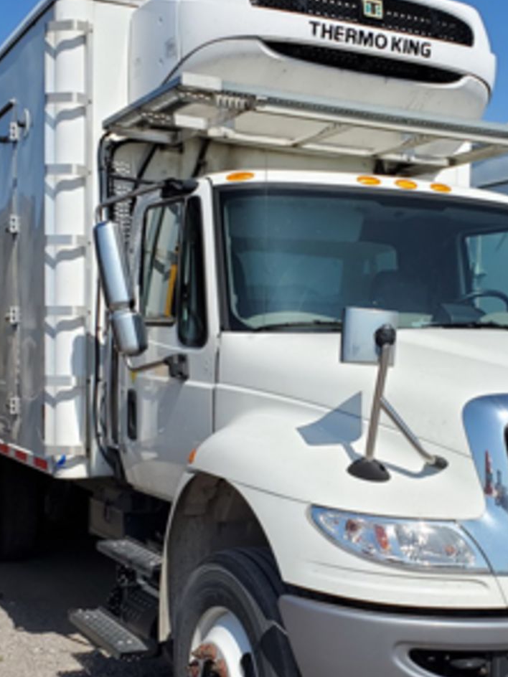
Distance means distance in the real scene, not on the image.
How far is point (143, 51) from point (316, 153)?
1038 mm

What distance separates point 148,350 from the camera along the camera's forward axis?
560 cm

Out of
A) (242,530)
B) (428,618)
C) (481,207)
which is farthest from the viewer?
(481,207)

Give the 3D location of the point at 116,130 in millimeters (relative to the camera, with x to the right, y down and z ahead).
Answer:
(-690, -1049, 5982)

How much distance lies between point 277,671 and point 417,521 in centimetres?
76

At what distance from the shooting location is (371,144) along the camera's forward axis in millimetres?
6141

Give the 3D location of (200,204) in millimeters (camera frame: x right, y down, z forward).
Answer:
(-231, -585, 5128)

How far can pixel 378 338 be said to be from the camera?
12.0 feet

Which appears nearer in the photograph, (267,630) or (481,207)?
(267,630)

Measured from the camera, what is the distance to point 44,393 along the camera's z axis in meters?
6.41

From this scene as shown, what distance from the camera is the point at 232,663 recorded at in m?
4.23

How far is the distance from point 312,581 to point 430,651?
444 millimetres

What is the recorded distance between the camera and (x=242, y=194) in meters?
5.13

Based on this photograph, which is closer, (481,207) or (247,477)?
(247,477)

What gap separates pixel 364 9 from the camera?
5871 mm

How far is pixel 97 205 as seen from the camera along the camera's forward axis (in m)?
6.19

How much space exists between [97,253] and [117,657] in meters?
1.82

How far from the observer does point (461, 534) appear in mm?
3644

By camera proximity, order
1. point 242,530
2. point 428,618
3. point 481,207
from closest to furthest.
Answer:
point 428,618 → point 242,530 → point 481,207

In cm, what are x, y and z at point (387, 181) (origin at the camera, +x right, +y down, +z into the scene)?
(63, -74, 543)

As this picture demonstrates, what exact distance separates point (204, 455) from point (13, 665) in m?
2.68

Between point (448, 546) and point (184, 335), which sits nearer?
point (448, 546)

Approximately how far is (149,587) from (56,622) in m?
2.31
